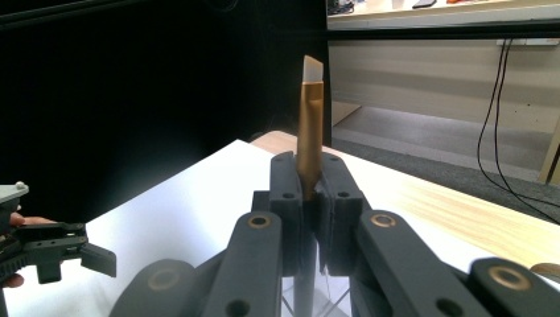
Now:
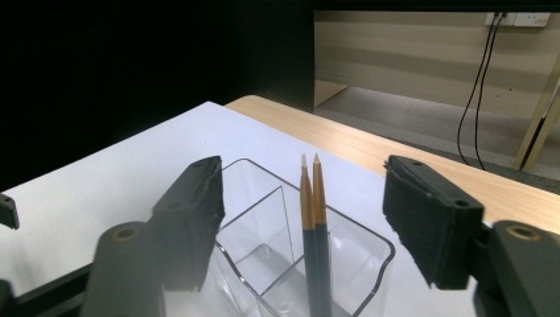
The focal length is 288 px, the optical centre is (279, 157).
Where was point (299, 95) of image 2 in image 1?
hidden
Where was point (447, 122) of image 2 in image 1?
[466, 136]
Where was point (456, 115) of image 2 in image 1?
[475, 129]
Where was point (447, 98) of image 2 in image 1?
[463, 115]
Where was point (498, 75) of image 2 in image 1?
[514, 92]
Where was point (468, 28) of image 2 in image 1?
[479, 48]
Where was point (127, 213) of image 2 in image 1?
[176, 250]
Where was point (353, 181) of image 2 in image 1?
hidden
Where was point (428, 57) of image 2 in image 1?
[442, 76]
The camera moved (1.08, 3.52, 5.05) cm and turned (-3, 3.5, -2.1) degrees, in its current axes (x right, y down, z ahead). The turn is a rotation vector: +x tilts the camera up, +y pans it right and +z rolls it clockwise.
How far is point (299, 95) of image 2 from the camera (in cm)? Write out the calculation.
Match in image 1: hidden, so can't triangulate
Depth by eye ≈ 132.5 cm
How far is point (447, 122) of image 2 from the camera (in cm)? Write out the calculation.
Match in image 1: (466, 136)
Lens distortion: small
Corrected for the turn = (466, 136) rotated by (3, -3.5, 2.1) degrees = (444, 128)
Disparity in y = 128 − 122 = 6 px, too small to triangulate
Depth by eye ≈ 159.7 cm
